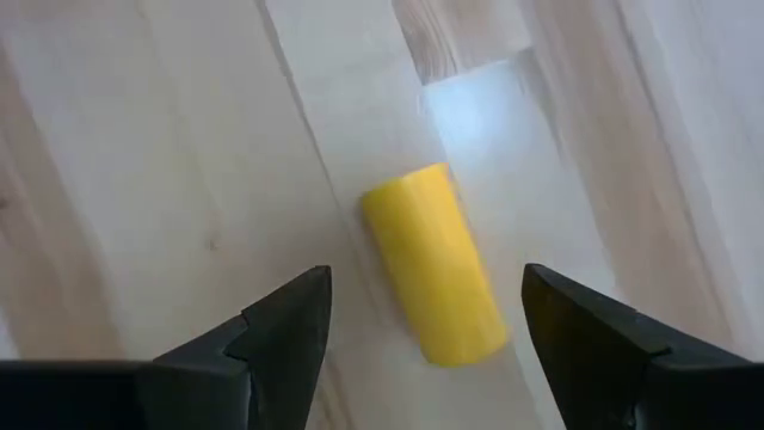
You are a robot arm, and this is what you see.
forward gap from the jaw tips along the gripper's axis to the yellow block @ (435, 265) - 1.0 centimetres
